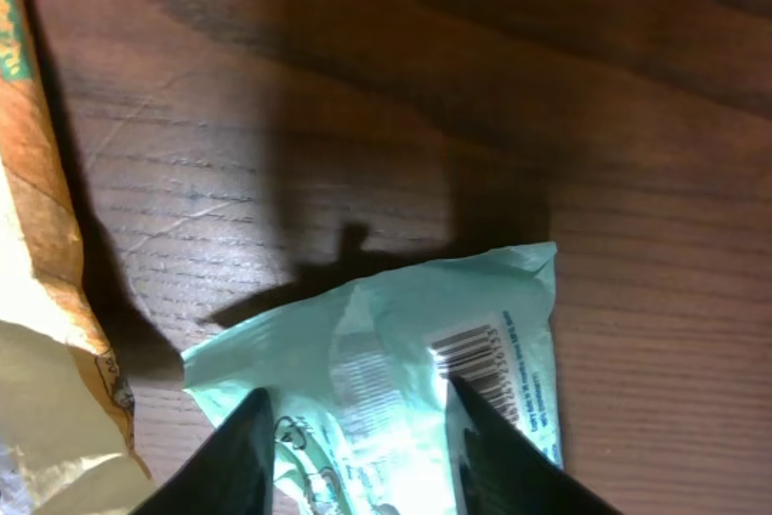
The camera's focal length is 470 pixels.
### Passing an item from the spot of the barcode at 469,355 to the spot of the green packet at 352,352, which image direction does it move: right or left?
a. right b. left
b. left

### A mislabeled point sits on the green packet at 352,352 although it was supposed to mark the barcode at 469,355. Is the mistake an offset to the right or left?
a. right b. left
b. left

